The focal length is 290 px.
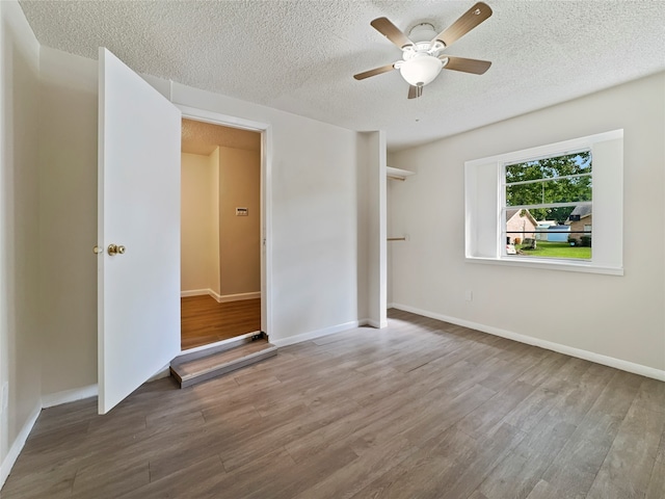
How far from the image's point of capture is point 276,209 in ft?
9.87

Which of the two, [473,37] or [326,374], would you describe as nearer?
[473,37]

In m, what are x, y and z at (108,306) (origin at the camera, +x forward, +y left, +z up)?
(1.62, 1.26, -0.32)

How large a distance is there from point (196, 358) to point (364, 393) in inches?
59.8

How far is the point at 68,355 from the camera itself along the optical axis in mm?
2025

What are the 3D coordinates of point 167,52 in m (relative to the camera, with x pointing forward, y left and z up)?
(2.03, 1.16, 1.38)

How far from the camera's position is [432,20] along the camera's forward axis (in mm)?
1716

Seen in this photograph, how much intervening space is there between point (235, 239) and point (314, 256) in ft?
7.02

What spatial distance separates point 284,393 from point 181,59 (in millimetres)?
2570

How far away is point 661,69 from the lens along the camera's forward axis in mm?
2227

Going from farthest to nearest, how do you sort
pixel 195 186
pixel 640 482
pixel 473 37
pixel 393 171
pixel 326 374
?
pixel 195 186
pixel 393 171
pixel 326 374
pixel 473 37
pixel 640 482

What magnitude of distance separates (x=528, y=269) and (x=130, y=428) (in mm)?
3733

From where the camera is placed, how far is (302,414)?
1.90 meters

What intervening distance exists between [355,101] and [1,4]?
90.8 inches

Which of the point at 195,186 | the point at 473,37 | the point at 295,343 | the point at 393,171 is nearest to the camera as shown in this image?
the point at 473,37

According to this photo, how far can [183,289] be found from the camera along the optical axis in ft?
16.7

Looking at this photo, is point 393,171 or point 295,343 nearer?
point 295,343

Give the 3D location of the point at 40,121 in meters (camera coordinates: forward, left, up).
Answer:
(1.90, 1.93, 0.85)

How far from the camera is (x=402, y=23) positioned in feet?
5.74

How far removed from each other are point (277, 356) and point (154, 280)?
133 cm

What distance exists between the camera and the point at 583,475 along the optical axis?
1.42 metres

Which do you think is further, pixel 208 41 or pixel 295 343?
pixel 295 343

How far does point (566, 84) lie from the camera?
96.3 inches
